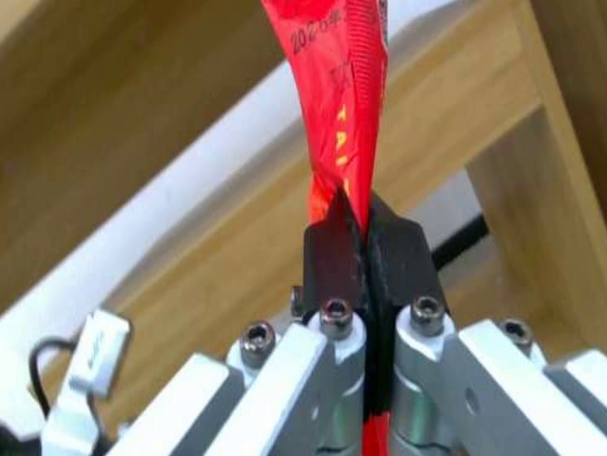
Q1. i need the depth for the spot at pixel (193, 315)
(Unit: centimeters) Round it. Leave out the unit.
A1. 44

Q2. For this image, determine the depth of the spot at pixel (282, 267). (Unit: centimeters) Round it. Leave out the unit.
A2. 42

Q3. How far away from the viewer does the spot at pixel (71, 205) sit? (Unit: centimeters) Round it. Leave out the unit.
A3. 73

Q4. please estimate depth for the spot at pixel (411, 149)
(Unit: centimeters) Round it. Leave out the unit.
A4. 39

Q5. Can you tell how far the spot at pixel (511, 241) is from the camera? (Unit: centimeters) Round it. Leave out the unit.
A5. 66

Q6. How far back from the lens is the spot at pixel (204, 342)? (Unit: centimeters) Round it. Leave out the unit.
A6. 44

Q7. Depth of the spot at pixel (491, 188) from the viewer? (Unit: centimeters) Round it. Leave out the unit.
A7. 65

